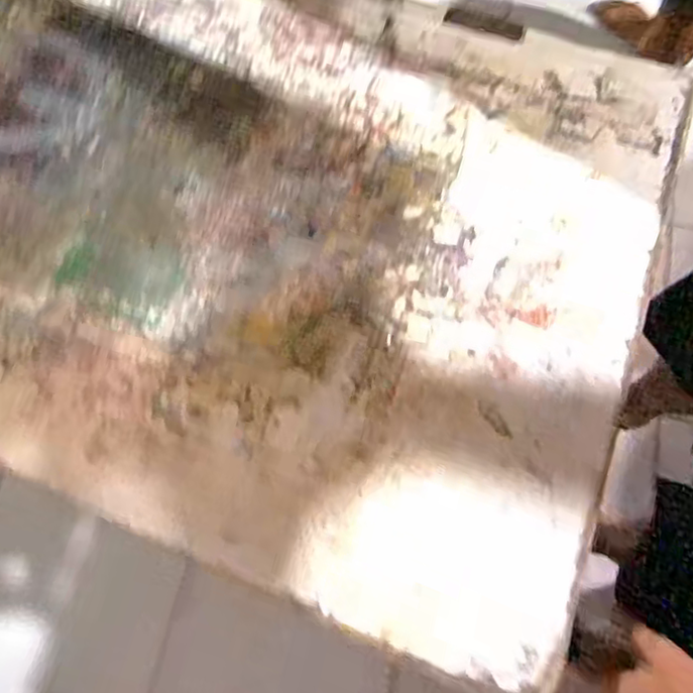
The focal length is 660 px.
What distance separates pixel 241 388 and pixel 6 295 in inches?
9.67

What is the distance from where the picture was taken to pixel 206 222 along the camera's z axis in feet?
2.044

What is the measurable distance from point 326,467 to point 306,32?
1.472 ft

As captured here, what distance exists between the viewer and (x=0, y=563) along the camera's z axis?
1.346 metres

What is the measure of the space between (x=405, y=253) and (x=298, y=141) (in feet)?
0.523

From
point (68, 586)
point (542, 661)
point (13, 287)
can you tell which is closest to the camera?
point (542, 661)

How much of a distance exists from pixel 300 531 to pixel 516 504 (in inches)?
7.02

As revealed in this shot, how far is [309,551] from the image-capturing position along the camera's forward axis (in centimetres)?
55.7

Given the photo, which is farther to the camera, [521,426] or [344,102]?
[344,102]

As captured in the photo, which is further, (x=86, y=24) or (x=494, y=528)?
(x=86, y=24)

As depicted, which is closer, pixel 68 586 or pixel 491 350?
pixel 491 350

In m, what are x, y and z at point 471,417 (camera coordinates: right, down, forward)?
(0.104, 0.055, 0.590)

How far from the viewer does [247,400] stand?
58.8 cm

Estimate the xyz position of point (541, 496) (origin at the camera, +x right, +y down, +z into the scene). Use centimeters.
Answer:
(15.5, 11.6, 57.8)

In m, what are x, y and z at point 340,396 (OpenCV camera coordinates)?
(-0.008, 0.039, 0.586)

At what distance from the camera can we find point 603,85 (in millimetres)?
659

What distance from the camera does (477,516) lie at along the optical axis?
57.8 cm

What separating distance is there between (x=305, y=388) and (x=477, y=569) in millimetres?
197

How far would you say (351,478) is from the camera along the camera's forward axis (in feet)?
1.879

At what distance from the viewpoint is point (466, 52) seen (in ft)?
2.186

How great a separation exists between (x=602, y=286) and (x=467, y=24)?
0.316 metres

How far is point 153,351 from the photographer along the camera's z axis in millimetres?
594

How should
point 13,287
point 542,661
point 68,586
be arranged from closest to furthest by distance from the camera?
point 542,661 → point 13,287 → point 68,586
